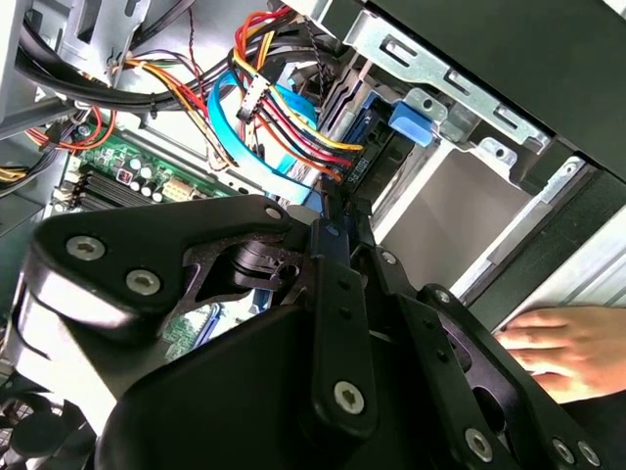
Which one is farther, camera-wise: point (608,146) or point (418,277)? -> Point (418,277) is further away.
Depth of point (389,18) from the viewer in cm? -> The depth is 12.2 cm.
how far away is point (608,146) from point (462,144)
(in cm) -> They're about 4.9 cm apart.
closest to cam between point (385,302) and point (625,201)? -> It looks like point (385,302) is nearer.
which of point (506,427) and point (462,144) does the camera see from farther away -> Point (462,144) is the more distant one.
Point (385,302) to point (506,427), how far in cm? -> About 4.0 cm, straight-line.
